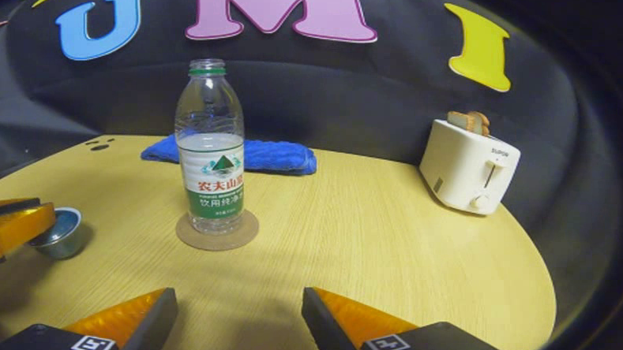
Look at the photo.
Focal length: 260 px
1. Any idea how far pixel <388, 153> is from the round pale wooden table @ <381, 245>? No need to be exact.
0.38 metres
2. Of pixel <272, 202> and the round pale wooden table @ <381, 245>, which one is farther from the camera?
Pixel <272, 202>
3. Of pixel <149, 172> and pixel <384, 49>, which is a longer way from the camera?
Pixel <384, 49>
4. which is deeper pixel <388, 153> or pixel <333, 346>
Pixel <388, 153>
